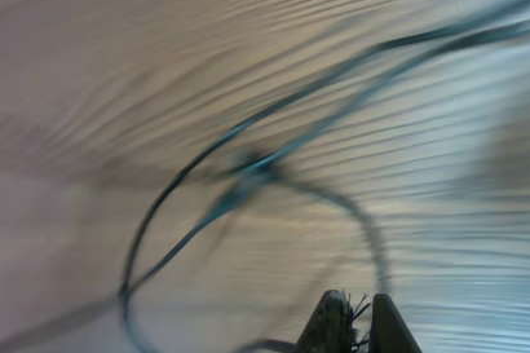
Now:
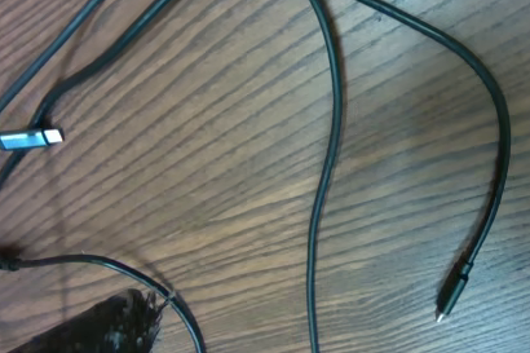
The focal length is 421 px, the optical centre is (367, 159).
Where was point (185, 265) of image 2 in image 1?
[430, 225]
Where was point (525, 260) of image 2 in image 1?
out of view
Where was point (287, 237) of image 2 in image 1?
out of view
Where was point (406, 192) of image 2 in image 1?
out of view
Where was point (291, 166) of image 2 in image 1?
out of view
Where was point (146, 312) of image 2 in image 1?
on the gripper
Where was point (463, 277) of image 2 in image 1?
out of view
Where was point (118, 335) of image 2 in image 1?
on the gripper
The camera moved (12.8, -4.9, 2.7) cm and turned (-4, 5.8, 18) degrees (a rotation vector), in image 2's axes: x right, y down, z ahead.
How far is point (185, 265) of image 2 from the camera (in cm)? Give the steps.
Same point in image 1: (430, 225)
Lens distortion: small
Without the rotation = (430, 225) rotated by (4, -5.8, -18) degrees = (400, 179)
Shift in x = 400 − 185 = 215 px
Pixels from centre = 400 − 367 = 33 px
Depth = (focal length × move right − pixels from centre × move ahead) ÷ shift = (421 × 12.8 − 33 × 2.7) ÷ 215 = (5388.8 − 89.1) ÷ 215 = 5299.7 ÷ 215 = 24.6 cm
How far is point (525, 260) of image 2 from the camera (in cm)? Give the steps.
Same point in image 1: out of view, so can't triangulate
Depth ≈ 20.3 cm
